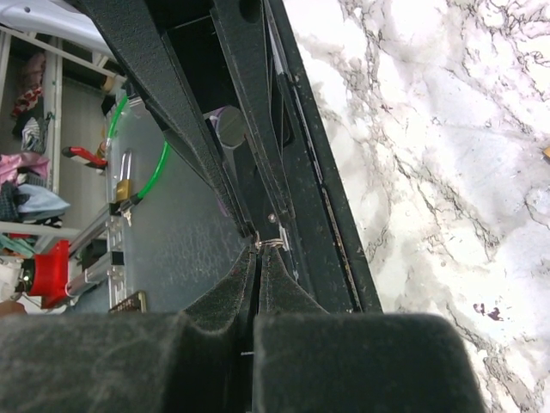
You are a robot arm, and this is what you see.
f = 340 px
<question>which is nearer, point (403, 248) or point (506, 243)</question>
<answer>point (506, 243)</answer>
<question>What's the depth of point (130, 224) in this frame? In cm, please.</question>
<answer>72.5 cm</answer>
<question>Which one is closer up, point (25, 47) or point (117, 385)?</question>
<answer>point (117, 385)</answer>
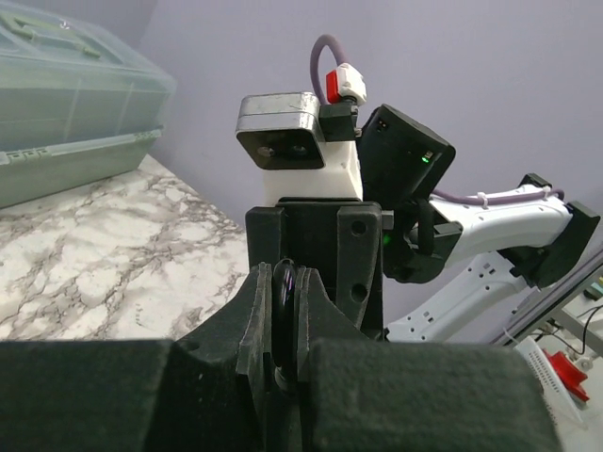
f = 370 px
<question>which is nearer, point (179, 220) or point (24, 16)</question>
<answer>point (24, 16)</answer>
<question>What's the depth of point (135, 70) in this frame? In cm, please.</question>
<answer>60.1 cm</answer>
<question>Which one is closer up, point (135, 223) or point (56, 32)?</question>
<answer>point (56, 32)</answer>
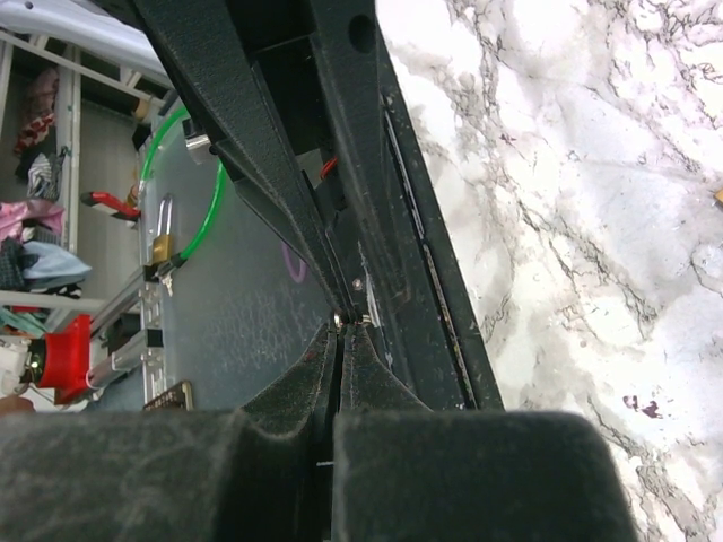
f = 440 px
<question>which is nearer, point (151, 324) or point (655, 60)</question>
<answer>point (655, 60)</answer>
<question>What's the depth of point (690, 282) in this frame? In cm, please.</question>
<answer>26.4 cm</answer>
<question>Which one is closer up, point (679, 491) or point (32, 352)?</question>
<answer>point (679, 491)</answer>
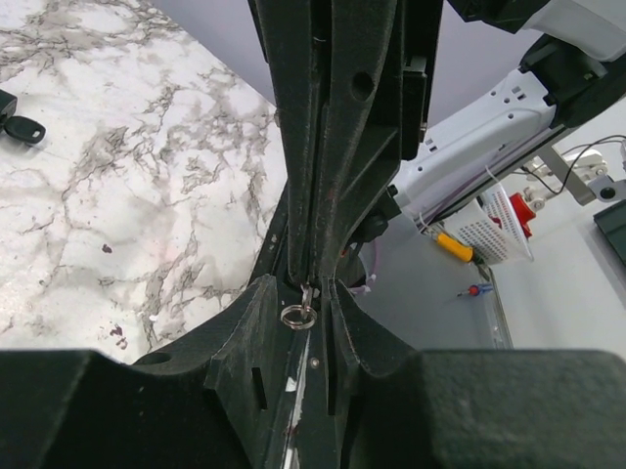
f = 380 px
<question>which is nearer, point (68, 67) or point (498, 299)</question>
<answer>point (68, 67)</answer>
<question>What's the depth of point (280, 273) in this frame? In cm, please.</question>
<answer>48.1 cm</answer>
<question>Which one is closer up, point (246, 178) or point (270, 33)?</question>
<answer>point (270, 33)</answer>
